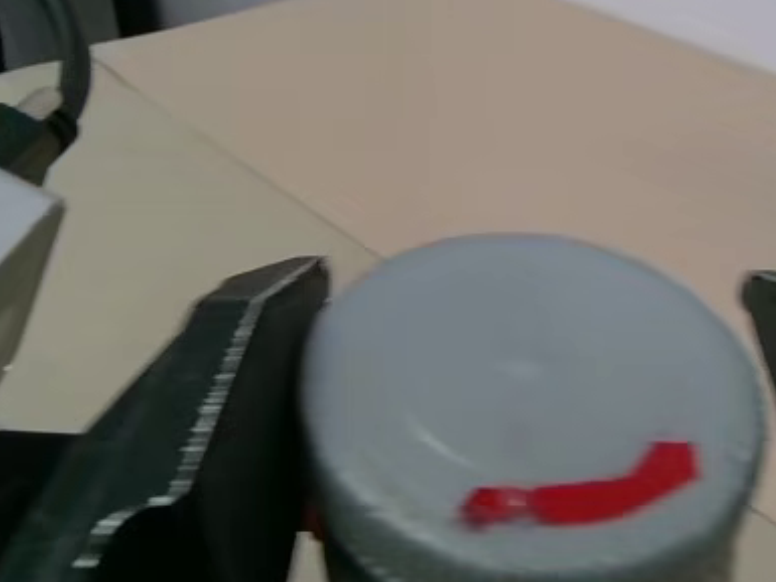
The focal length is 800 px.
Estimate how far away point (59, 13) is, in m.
0.148
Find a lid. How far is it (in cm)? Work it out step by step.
Location: (533, 419)
Edges: (303, 382), (754, 489)
Span in the image = sqrt((754 - 303)^2 + (489 - 382)^2) = 464 px
Physical span ≈ 4.2 cm
Depth = focal length * physical span / span in the image = 800 * 4.2 / 464 = 7.2 cm
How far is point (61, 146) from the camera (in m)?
0.127
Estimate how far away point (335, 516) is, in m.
0.069
